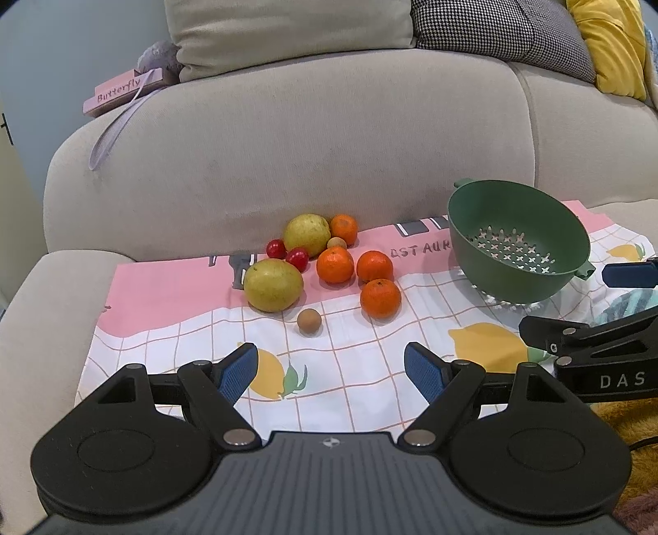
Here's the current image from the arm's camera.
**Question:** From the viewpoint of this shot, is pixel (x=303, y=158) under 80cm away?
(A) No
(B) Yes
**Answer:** (B) Yes

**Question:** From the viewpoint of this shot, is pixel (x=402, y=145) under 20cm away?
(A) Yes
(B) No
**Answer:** (B) No

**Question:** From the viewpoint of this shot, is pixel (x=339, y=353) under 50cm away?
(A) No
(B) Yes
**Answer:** (B) Yes

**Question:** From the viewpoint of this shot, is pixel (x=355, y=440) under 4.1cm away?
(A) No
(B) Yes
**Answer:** (A) No

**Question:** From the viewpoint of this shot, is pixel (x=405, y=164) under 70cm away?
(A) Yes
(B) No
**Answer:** (A) Yes

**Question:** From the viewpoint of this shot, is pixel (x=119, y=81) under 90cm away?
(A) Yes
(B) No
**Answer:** (A) Yes

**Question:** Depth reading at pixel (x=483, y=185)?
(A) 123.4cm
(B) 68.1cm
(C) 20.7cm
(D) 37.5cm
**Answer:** (D) 37.5cm

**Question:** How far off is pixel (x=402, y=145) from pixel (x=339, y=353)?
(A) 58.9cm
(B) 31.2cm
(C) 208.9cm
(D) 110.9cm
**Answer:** (B) 31.2cm

